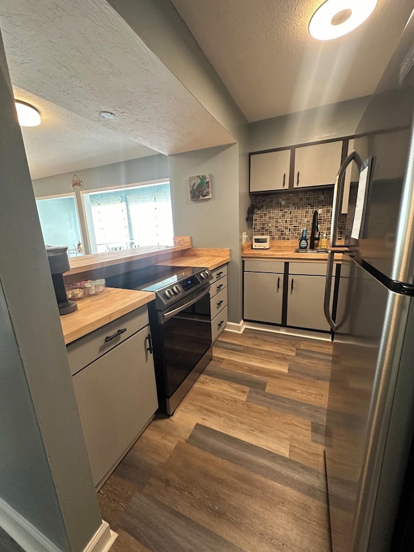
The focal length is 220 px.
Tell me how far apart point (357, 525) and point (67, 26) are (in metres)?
1.92

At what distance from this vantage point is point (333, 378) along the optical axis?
1.10 metres

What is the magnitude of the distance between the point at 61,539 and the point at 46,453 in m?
0.41

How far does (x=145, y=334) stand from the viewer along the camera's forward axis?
1.28 m

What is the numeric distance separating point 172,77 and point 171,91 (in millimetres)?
117

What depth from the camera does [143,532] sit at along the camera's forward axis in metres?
0.95

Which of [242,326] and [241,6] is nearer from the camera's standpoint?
[241,6]

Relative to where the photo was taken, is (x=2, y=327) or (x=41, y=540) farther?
(x=41, y=540)

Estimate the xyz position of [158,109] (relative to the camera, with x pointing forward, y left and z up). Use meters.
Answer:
(1.55, 0.35, 1.19)

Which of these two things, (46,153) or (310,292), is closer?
(310,292)

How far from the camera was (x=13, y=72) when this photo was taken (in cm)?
114

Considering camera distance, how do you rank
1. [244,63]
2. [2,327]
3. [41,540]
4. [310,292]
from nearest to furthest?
[2,327] → [41,540] → [244,63] → [310,292]

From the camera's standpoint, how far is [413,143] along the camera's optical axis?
0.37m

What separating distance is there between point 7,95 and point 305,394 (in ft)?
7.15

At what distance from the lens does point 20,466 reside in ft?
2.67

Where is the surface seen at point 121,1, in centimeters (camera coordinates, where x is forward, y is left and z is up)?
(86, 34, 110)

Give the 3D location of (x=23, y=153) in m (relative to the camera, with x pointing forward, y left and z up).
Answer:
(0.60, 0.51, 0.34)

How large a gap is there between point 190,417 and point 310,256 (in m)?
1.84

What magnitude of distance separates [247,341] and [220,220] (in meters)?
1.42

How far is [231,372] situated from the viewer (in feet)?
6.39

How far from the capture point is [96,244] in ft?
15.5

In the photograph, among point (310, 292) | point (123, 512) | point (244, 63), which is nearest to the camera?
point (123, 512)

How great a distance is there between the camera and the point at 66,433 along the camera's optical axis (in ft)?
2.48
